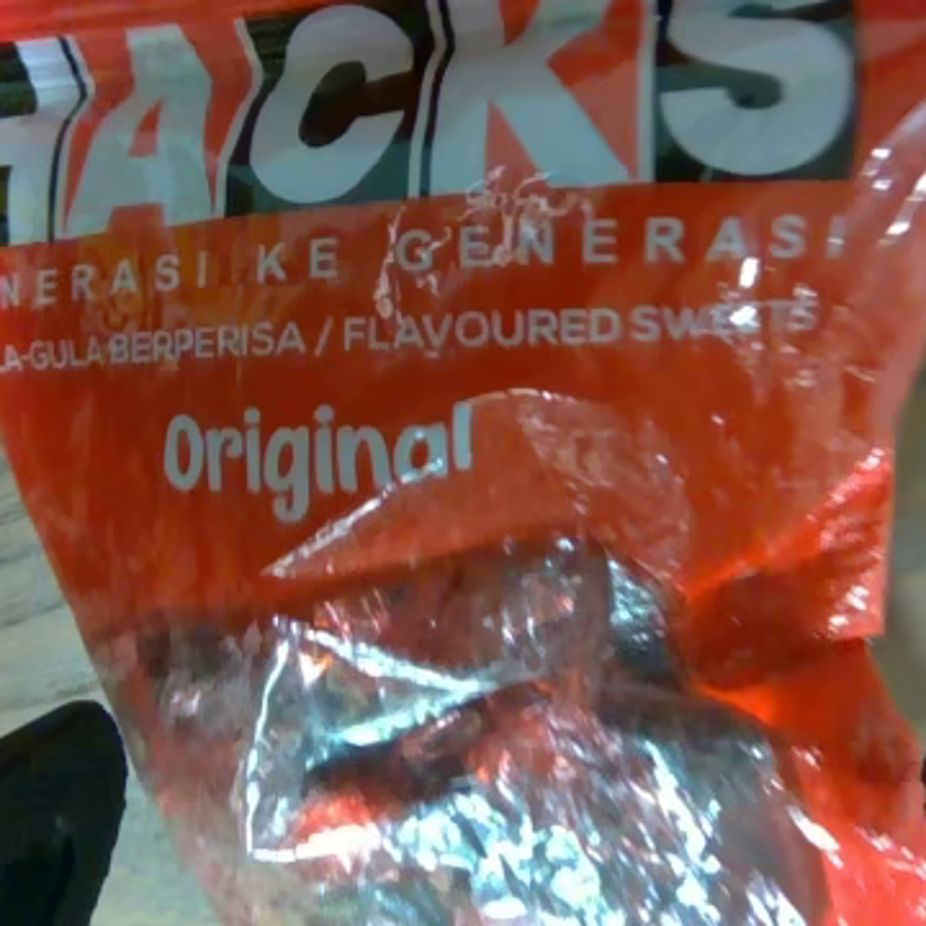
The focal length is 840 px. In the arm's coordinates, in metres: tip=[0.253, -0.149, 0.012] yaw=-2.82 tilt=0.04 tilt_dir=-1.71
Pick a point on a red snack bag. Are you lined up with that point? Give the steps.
Red snack bag: pixel (453, 279)
Going straight down, the gripper lands at: (513, 632)
Error right in the image ≈ -0.006 m
Error up in the image ≈ 0.055 m
Image right, in the arm's axes = (cos(yaw), sin(yaw)) = (cos(-2.82), sin(-2.82)) = (-0.949, -0.316)
Image up, in the arm's axes = (-sin(yaw), cos(yaw)) = (0.316, -0.949)
Move = error right × image right + error up × image up = -0.006 × (-0.949, -0.316) + 0.055 × (0.316, -0.949) = (0.023, -0.050) m
Goal = tip + move = (0.253, -0.149) + (0.023, -0.050) = (0.276, -0.199) m
Length of the move = √(0.023² + (-0.050)²) = 0.055 m
Lined up (within 0.02 m)? 0.055 ≥ 0.02, so no
